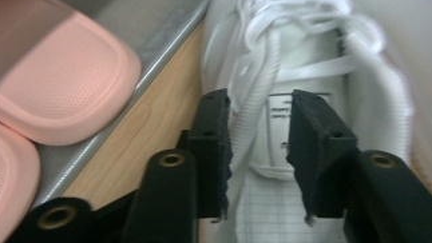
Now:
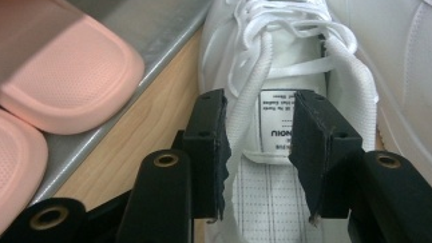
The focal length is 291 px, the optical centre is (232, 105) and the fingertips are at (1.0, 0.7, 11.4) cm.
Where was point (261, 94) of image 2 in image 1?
[269, 99]
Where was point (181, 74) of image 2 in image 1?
[182, 73]
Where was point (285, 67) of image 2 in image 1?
[296, 68]
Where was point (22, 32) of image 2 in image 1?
[8, 34]
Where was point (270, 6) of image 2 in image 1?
out of view
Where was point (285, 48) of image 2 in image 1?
[296, 46]
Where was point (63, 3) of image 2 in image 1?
out of view
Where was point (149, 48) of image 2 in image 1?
[147, 45]
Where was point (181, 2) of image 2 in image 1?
out of view
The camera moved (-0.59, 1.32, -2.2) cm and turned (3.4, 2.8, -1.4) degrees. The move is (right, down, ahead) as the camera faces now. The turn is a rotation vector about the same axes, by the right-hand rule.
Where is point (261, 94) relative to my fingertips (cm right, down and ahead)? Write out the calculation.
Match in image 1: (269, 99)
Lens distortion: small
With the camera's turn undone = (269, 99) rotated by (-3.4, -2.8, 1.4) degrees = (255, 117)
Shift in y = 117 - 94 = 23 px
Pixels from centre = 117 - 105 = 12 px
Depth = (focal length × move down - pixels from centre × move ahead) / shift = (291 × 1.32 - 12 × (-2.2)) / 23 = (384.12 - (-26.4)) / 23 = 410.52 / 23 = 17.8 cm
Right of the camera = (x - centre x) × depth / focal length = (261 - 232) × 17.8 / 291 = 1.8 cm
Down from the camera = (y - centre y) × depth / focal length = (94 - 105) × 17.8 / 291 = -0.7 cm
From the fingertips = (right, down, depth) - fingertips = (1.8, -0.7, 17.8) - (1.0, 0.7, 11.4) = (0.8, -1.4, 6.4) cm
Would closing now pinch that exact spot? no
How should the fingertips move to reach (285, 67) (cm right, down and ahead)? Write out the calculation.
Match in image 1: (296, 68)
Lens distortion: small
With the camera's turn undone = (296, 68) rotated by (-3.4, -2.8, 1.4) degrees = (282, 87)
Shift in y = 87 - 67 = 20 px
Pixels from centre = 87 - 105 = -18 px
Depth = (focal length × move down - pixels from centre × move ahead) / shift = (291 × 1.32 - (-18) × (-2.2)) / 20 = (384.12 - 39.6) / 20 = 344.52 / 20 = 17.2 cm
Right of the camera = (x - centre x) × depth / focal length = (285 - 232) × 17.2 / 291 = 3.1 cm
Down from the camera = (y - centre y) × depth / focal length = (67 - 105) × 17.2 / 291 = -2.2 cm
From the fingertips = (right, down, depth) - fingertips = (3.1, -2.2, 17.2) - (1.0, 0.7, 11.4) = (2.1, -2.9, 5.8) cm
Would closing now pinch that exact spot? no
